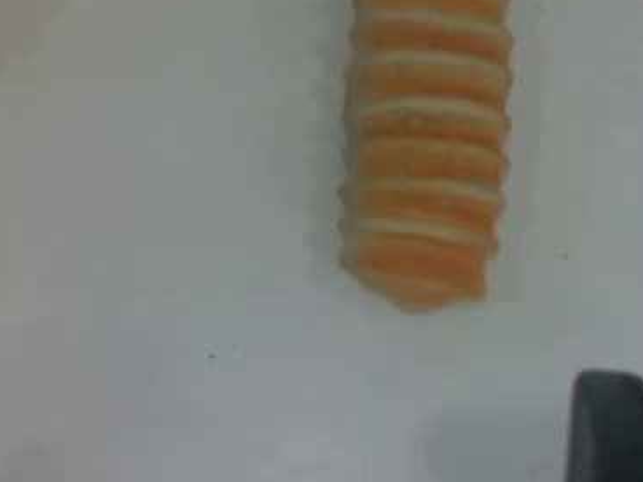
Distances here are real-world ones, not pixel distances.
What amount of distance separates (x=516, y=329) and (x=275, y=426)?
0.100m

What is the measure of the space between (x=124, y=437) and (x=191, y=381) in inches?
1.24

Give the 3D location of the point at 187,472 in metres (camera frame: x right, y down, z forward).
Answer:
(-0.050, 0.086, 0.404)

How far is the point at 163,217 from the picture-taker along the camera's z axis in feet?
1.398

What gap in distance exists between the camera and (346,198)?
0.401 m

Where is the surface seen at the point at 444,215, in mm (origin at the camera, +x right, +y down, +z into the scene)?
(44, -9, 382)

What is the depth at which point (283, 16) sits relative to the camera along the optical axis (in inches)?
17.48

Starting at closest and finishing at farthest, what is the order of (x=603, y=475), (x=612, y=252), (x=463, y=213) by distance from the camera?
(x=603, y=475) → (x=463, y=213) → (x=612, y=252)

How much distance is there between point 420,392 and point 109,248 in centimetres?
13.4

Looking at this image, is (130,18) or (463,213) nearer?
(463,213)

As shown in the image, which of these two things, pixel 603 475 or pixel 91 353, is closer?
pixel 603 475

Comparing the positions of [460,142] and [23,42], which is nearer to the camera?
[460,142]

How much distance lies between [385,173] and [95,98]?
13.2cm

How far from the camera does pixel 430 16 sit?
399 millimetres

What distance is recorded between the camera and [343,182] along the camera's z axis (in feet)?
1.343

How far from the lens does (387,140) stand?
390 millimetres

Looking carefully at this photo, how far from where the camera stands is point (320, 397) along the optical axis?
0.409m

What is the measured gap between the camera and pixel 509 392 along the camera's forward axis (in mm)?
408

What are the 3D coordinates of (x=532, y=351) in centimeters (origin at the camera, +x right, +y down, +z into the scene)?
(8.1, 4.3, 41.1)

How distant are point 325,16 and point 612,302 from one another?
166mm

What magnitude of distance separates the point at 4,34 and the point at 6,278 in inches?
4.09

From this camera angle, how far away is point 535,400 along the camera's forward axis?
0.407 m

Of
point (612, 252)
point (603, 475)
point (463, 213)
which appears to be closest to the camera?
point (603, 475)
